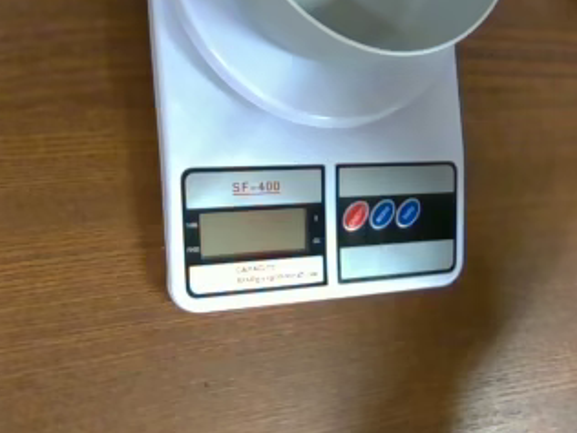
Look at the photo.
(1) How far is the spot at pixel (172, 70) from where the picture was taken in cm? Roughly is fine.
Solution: 25
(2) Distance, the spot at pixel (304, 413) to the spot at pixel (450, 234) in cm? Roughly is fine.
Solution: 12
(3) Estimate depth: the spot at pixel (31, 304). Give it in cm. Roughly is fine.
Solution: 24
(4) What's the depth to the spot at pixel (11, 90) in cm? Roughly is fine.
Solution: 25
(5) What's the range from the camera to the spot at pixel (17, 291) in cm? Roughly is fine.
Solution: 24
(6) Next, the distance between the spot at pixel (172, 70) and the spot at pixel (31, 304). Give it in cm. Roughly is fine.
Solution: 12
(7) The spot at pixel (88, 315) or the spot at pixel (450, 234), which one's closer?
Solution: spot at pixel (88, 315)
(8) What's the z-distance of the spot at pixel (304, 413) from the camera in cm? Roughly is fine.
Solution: 28
